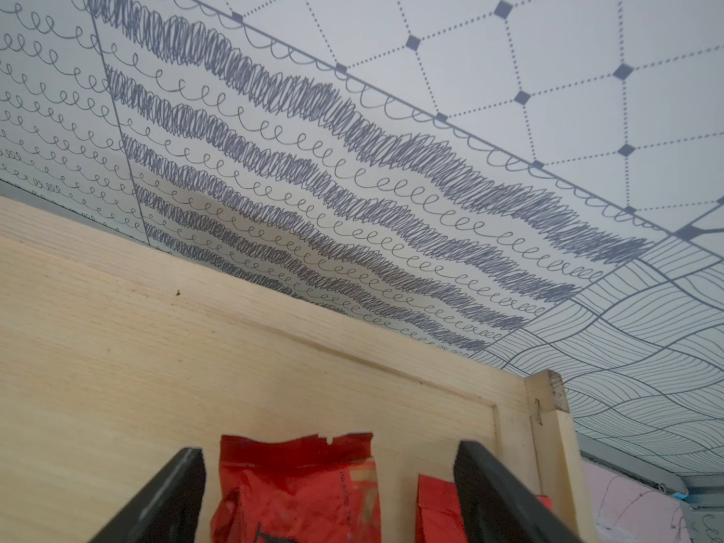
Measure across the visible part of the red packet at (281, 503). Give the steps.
Actual size ≈ 5.0 cm
Edge pixels: (219, 505), (378, 502)
Size in pixels = √((378 - 219)² + (505 - 502)²) = 159 px
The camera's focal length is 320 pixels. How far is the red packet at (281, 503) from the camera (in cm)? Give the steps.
Distance from the camera = focal length × actual size / size in pixels = 320 × 5.0 / 159 = 10.1 cm
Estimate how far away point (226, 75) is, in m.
0.221
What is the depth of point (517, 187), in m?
0.220
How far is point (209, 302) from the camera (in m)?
0.148
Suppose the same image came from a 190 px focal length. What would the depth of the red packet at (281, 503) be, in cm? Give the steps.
Distance from the camera = focal length × actual size / size in pixels = 190 × 5.0 / 159 = 6.0 cm
